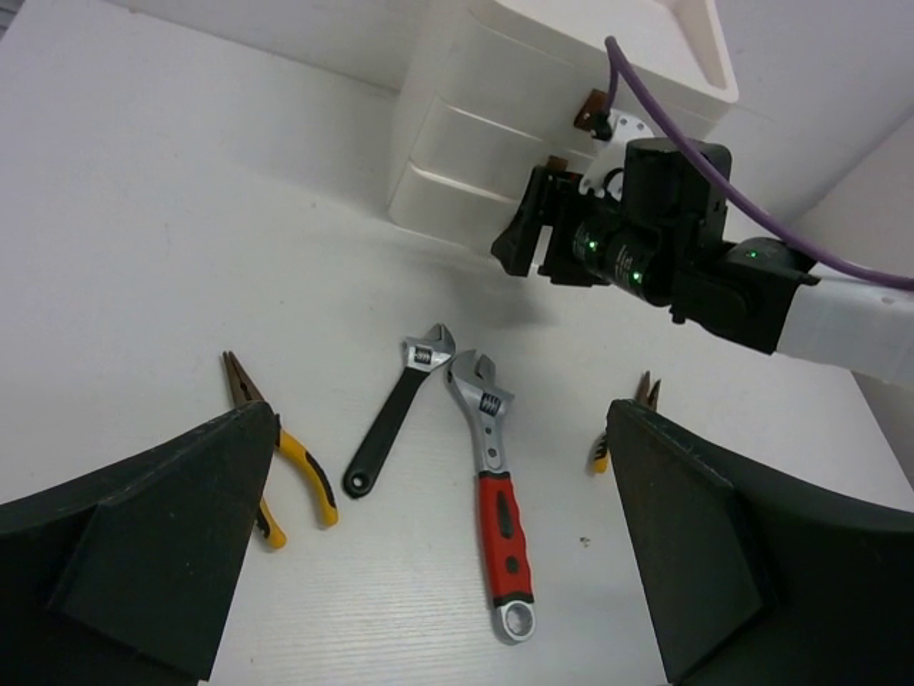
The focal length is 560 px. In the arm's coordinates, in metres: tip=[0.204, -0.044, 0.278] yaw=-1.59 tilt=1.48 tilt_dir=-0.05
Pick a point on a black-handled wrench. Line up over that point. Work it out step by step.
Black-handled wrench: at (433, 350)
Going straight down, the gripper lands at: (292, 595)
Gap right in the image ≈ 0.091 m
Gap up in the image ≈ 0.215 m
Image right, in the arm's axes = (cos(yaw), sin(yaw)) = (cos(-1.59), sin(-1.59)) = (-0.019, -1.000)
Image up, in the arm's axes = (-sin(yaw), cos(yaw)) = (1.000, -0.019)
Move = gap right × image right + gap up × image up = 0.091 × (-0.019, -1.000) + 0.215 × (1.000, -0.019) = (0.213, -0.095) m
Goal = tip + move = (0.204, -0.044) + (0.213, -0.095) = (0.417, -0.139) m
Length of the move = √(0.213² + (-0.095)²) = 0.233 m
Lined up before the move (within 0.02 m)? 0.233 ≥ 0.02, so no
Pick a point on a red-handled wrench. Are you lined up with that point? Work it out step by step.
Red-handled wrench: at (483, 400)
Going straight down, the gripper lands at: (292, 595)
Gap right in the image ≈ 0.140 m
Gap up in the image ≈ 0.172 m
Image right, in the arm's axes = (cos(yaw), sin(yaw)) = (cos(-1.59), sin(-1.59)) = (-0.019, -1.000)
Image up, in the arm's axes = (-sin(yaw), cos(yaw)) = (1.000, -0.019)
Move = gap right × image right + gap up × image up = 0.140 × (-0.019, -1.000) + 0.172 × (1.000, -0.019) = (0.169, -0.143) m
Goal = tip + move = (0.204, -0.044) + (0.169, -0.143) = (0.373, -0.187) m
Length of the move = √(0.169² + (-0.143)²) = 0.221 m
Lined up (within 0.02 m)? 0.221 ≥ 0.02, so no
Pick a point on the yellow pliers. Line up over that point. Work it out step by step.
Yellow pliers: at (243, 389)
Going straight down, the gripper lands at: (292, 595)
Gap right in the image ≈ -0.062 m
Gap up in the image ≈ 0.144 m
Image right, in the arm's axes = (cos(yaw), sin(yaw)) = (cos(-1.59), sin(-1.59)) = (-0.019, -1.000)
Image up, in the arm's axes = (-sin(yaw), cos(yaw)) = (1.000, -0.019)
Move = gap right × image right + gap up × image up = -0.062 × (-0.019, -1.000) + 0.144 × (1.000, -0.019) = (0.145, 0.059) m
Goal = tip + move = (0.204, -0.044) + (0.145, 0.059) = (0.349, 0.015) m
Length of the move = √(0.145² + 0.059²) = 0.157 m
Lined up before the move (within 0.02 m)? 0.157 ≥ 0.02, so no
